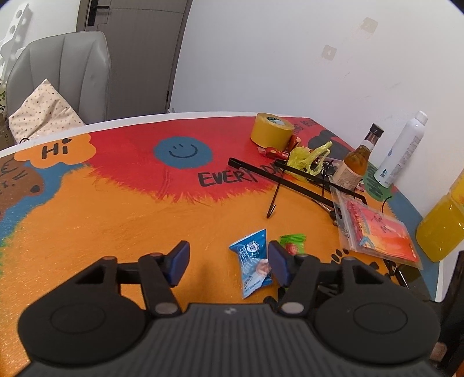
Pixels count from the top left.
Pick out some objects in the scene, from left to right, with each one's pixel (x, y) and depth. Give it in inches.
1. blue candy wrapper: [251, 250]; 7.9 in
2. yellow tape roll: [268, 130]; 15.5 in
3. red candy wrapper: [270, 152]; 15.3 in
4. brown glass bottle: [354, 166]; 13.8 in
5. clear plastic pouch: [362, 228]; 11.1 in
6. white spray bottle: [401, 152]; 16.4 in

